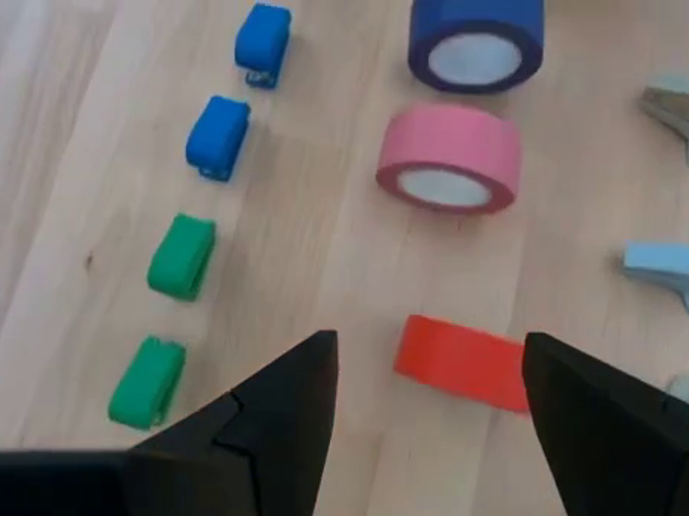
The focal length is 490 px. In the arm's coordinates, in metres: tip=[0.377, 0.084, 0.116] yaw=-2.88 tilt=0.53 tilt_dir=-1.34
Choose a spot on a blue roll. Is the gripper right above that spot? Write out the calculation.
Blue roll: pixel (474, 37)
Where the gripper would land: (413, 356)
Gap right in the image ~ 0.027 m
Gap up in the image ~ 0.135 m
Image right, in the arm's axes = (cos(yaw), sin(yaw)) = (cos(-2.88), sin(-2.88)) = (-0.966, -0.259)
Image up, in the arm's axes = (-sin(yaw), cos(yaw)) = (0.259, -0.966)
Move = gap right * image right + gap up * image up = 0.027 * (-0.966, -0.259) + 0.135 * (0.259, -0.966) = (0.009, -0.137) m
New position = tip + move = (0.377, 0.084) + (0.009, -0.137) = (0.386, -0.053) m
Distance to move = sqrt(0.009**2 + (-0.137)**2) = 0.137 m
Lined up (within 0.02 m)? 0.137 >= 0.02, so no
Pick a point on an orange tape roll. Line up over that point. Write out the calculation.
Orange tape roll: pixel (455, 357)
Where the gripper would land: (413, 356)
Gap right in the image ~ 0.014 m
Gap up in the image ~ -0.001 m
Image right, in the arm's axes = (cos(yaw), sin(yaw)) = (cos(-2.88), sin(-2.88)) = (-0.966, -0.259)
Image up, in the arm's axes = (-sin(yaw), cos(yaw)) = (0.259, -0.966)
Move = gap right * image right + gap up * image up = 0.014 * (-0.966, -0.259) + (-0.001) * (0.259, -0.966) = (-0.014, -0.003) m
New position = tip + move = (0.377, 0.084) + (-0.014, -0.003) = (0.363, 0.081) m
Distance to move = sqrt((-0.014)**2 + (-0.003)**2) = 0.014 m
Already lined up (within 0.02 m)? 0.014 < 0.02, so yes
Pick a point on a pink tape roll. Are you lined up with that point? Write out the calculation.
Pink tape roll: pixel (450, 146)
Where the gripper would land: (413, 356)
Gap right in the image ~ 0.013 m
Gap up in the image ~ 0.078 m
Image right, in the arm's axes = (cos(yaw), sin(yaw)) = (cos(-2.88), sin(-2.88)) = (-0.966, -0.259)
Image up, in the arm's axes = (-sin(yaw), cos(yaw)) = (0.259, -0.966)
Move = gap right * image right + gap up * image up = 0.013 * (-0.966, -0.259) + 0.078 * (0.259, -0.966) = (0.008, -0.079) m
New position = tip + move = (0.377, 0.084) + (0.008, -0.079) = (0.385, 0.005) m
Distance to move = sqrt(0.008**2 + (-0.079)**2) = 0.079 m
Lined up (within 0.02 m)? 0.079 >= 0.02, so no
